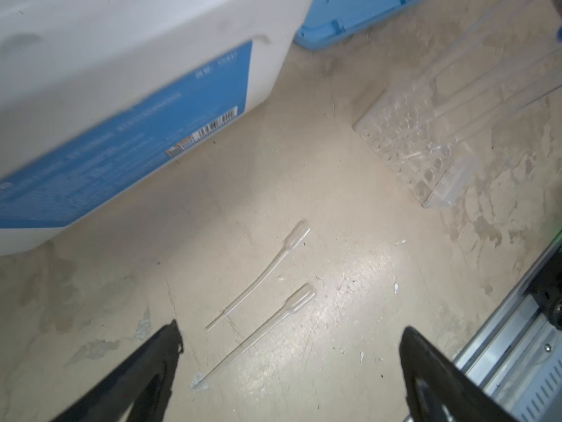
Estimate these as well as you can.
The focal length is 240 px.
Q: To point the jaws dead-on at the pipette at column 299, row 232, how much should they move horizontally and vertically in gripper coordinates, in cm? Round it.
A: To line the gripper up with the pipette at column 299, row 232 in its own frame, it should move 1 cm to the right and 5 cm down.
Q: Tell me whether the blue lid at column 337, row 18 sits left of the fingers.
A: Nope
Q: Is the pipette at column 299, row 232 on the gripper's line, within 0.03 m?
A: Nope
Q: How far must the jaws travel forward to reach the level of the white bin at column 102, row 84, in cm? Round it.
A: Roughly 5 cm.
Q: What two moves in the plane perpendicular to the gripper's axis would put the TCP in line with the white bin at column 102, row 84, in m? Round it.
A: Move the gripper 0.08 m to the left and 0.09 m up.
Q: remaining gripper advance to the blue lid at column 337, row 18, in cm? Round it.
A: Something like 30 cm.
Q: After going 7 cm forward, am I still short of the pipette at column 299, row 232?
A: Yep
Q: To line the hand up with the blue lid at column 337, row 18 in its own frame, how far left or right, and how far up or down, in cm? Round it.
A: The sideways and vertical offset from the gripper's axis to the blue lid at column 337, row 18 is 6 cm to the right and 15 cm up.
